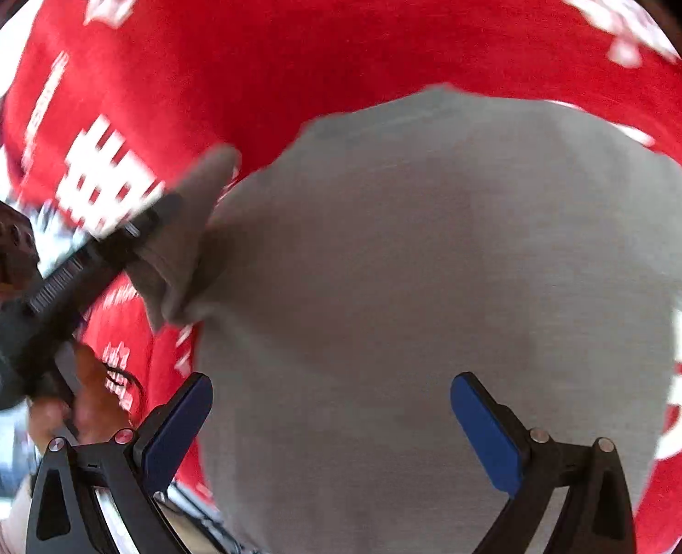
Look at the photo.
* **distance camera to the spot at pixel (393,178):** 0.23 meters
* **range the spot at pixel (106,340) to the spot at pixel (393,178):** 0.66 meters
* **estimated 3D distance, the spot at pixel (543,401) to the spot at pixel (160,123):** 0.48 meters
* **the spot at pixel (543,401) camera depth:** 0.14 meters
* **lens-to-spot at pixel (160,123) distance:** 0.27 meters
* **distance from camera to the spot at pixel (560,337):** 0.15 meters
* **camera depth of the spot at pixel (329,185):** 0.26 meters
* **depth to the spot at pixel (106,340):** 0.47 meters
